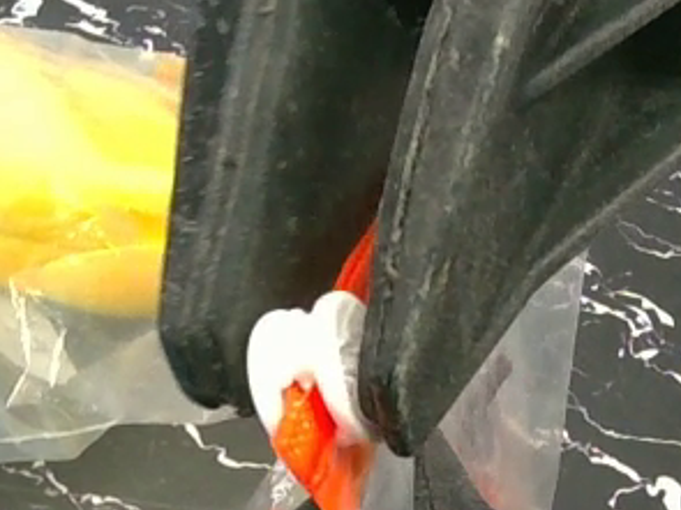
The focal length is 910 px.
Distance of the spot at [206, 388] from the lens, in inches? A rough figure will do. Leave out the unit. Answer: 4
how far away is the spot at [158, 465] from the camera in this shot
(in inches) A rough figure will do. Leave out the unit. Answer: 15
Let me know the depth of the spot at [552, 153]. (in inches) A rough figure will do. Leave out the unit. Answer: 4
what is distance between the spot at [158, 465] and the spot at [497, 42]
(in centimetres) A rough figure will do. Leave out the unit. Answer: 32
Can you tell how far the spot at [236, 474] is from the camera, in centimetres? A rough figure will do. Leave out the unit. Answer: 38
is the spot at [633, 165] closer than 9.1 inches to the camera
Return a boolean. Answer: true
